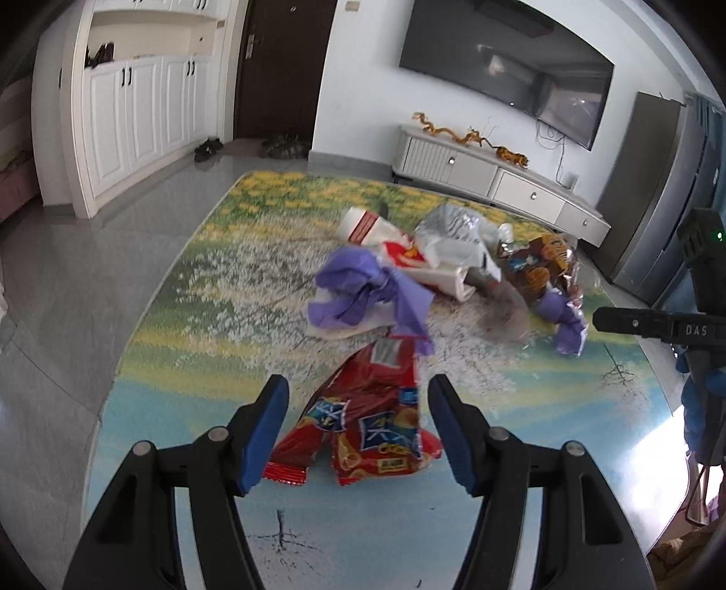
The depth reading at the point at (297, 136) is 1.95 m.
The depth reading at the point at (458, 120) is 1.47 m.
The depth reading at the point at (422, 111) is 1.48 m.
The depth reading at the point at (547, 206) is 1.54 m.
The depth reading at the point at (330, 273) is 0.17 m.
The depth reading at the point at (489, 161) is 1.41 m.
